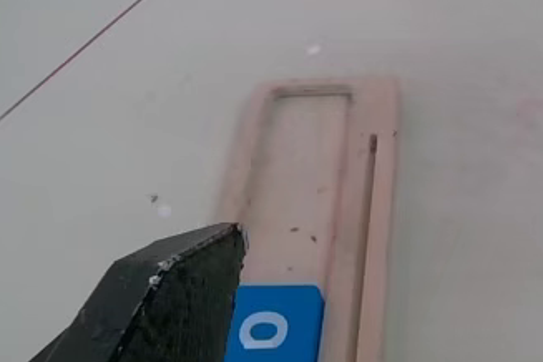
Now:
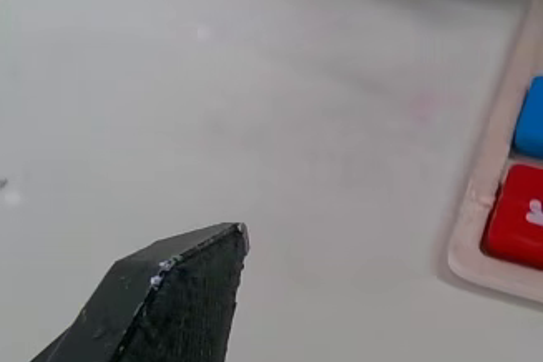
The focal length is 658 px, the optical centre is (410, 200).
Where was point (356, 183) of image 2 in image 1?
[475, 191]
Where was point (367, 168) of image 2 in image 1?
[485, 176]
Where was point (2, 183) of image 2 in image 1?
[151, 201]
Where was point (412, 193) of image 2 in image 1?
[530, 199]
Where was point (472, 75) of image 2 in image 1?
out of view
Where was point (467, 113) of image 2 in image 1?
out of view
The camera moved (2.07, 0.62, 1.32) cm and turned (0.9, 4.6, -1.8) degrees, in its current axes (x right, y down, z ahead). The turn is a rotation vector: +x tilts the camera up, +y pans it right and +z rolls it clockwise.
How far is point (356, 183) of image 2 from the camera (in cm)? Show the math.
Match in image 1: (475, 191)
Lens distortion: small
Corrected for the turn = (475, 191) rotated by (-0.9, -4.6, 1.8) degrees = (422, 203)
Shift in x = 422 - 356 = 66 px
Pixels from centre = 422 - 410 = 12 px
Depth = (focal length × move right - pixels from centre × move ahead) / shift = (658 × 2.07 - 12 × 1.32) / 66 = (1362.06 - 15.84) / 66 = 1346.22 / 66 = 20.4 cm
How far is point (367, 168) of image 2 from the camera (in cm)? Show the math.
Match in image 1: (485, 176)
Lens distortion: small
Corrected for the turn = (485, 176) rotated by (-0.9, -4.6, 1.8) degrees = (432, 188)
Shift in x = 432 - 367 = 65 px
Pixels from centre = 432 - 410 = 22 px
Depth = (focal length × move right - pixels from centre × move ahead) / shift = (658 × 2.07 - 22 × 1.32) / 65 = (1362.06 - 29.04) / 65 = 1333.02 / 65 = 20.5 cm
